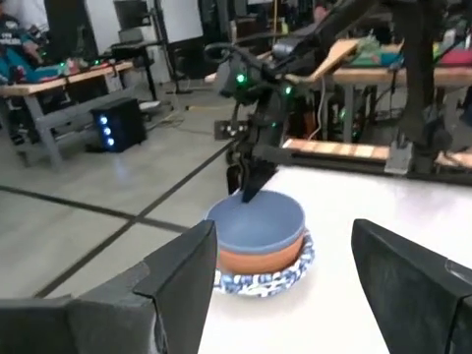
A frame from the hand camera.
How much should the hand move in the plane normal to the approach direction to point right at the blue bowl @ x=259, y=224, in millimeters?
5 mm left and 197 mm down
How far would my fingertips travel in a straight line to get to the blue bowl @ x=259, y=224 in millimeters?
about 427 mm
